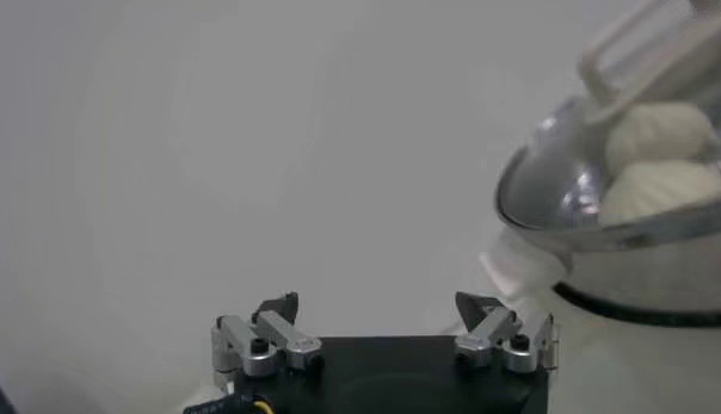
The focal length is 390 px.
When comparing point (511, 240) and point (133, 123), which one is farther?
point (133, 123)

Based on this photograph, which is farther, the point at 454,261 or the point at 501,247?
the point at 454,261

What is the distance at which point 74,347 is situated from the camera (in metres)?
0.653

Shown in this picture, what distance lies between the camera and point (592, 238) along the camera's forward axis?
0.212 metres

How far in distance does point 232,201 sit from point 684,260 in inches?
21.36

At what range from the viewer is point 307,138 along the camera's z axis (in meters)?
0.578

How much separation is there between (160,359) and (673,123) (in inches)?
29.75

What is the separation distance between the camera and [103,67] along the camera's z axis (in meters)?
0.564

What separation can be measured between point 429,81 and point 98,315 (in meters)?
0.647

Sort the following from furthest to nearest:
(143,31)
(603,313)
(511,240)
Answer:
(143,31), (511,240), (603,313)

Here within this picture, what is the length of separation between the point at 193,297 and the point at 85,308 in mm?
186

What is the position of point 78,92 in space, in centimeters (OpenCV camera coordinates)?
(-41.7, -16.9, 57.0)

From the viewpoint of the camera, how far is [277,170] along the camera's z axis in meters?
0.588

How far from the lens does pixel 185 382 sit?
66.6cm

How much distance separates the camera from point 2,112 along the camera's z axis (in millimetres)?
574

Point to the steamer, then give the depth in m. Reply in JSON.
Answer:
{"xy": [641, 283], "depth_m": 0.212}

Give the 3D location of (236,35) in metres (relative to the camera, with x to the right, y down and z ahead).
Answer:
(-0.176, -0.244, 0.553)

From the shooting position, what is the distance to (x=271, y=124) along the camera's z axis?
1.885 ft
